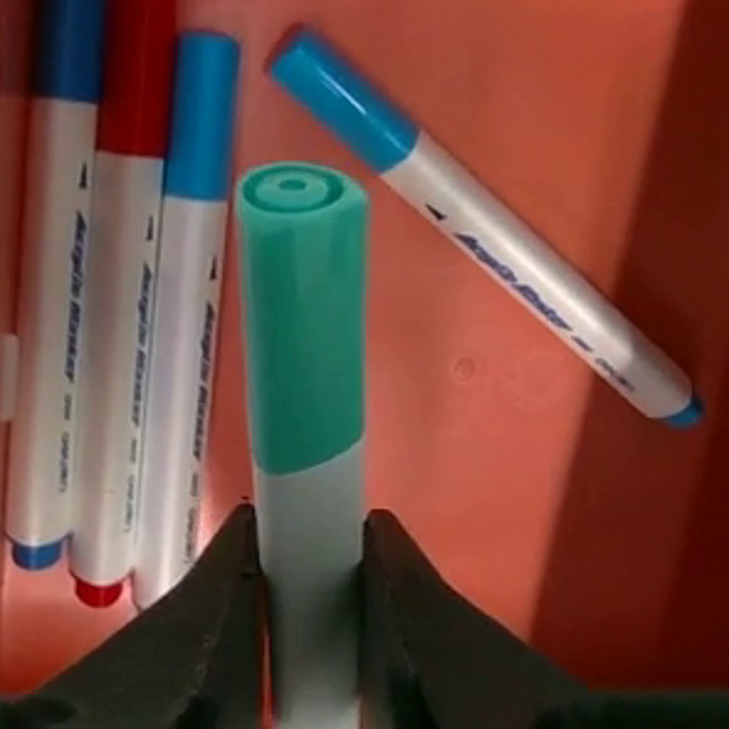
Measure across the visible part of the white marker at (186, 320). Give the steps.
True size ~ 1.2 cm
Edges: (156, 318), (215, 323)
Size in pixels = sqrt((215 - 156)**2 + (323 - 318)**2) = 59 px
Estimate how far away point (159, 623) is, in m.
0.098
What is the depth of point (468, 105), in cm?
19.9
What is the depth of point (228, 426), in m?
0.206
